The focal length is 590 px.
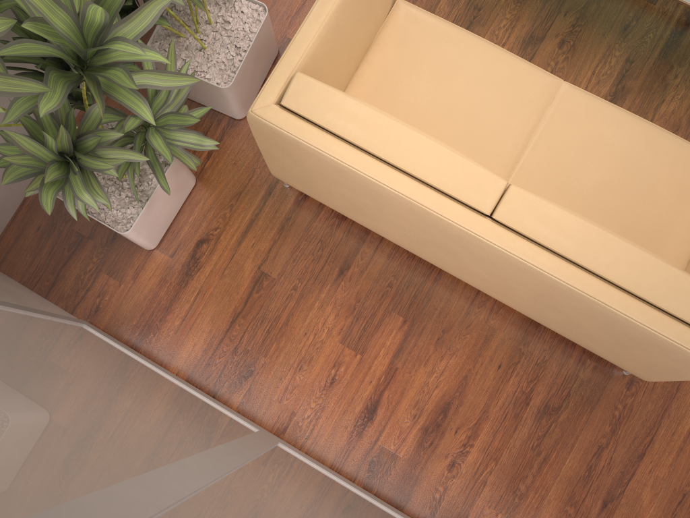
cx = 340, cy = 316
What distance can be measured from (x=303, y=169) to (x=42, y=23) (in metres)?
1.06

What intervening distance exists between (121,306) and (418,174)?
1.59 metres

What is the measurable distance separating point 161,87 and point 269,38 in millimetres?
1150

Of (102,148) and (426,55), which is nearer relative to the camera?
(102,148)

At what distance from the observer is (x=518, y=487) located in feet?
8.49

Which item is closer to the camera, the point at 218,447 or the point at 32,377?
the point at 32,377

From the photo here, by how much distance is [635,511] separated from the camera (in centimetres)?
255

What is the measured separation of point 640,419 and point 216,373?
189 cm

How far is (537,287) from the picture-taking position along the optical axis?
205 centimetres

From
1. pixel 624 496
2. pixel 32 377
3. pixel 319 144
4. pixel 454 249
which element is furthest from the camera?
pixel 624 496

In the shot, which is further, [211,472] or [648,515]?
[648,515]

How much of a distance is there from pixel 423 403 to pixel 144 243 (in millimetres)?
1448

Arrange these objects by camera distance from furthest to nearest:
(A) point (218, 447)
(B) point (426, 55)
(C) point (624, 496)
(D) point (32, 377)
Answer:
(C) point (624, 496), (B) point (426, 55), (A) point (218, 447), (D) point (32, 377)

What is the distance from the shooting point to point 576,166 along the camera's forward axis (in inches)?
91.2

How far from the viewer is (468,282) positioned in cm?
250

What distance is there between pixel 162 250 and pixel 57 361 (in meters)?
1.11

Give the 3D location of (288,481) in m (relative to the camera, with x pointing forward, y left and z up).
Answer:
(1.97, 0.17, -0.55)

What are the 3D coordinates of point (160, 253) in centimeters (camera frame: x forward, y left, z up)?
(280, 85, 30)

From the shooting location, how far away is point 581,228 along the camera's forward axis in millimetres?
1869

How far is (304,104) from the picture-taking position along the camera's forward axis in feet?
6.50

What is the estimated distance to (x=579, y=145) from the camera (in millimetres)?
2325

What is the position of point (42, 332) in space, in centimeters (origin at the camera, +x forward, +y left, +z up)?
(206, 103, -5)

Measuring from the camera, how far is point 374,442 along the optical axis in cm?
264
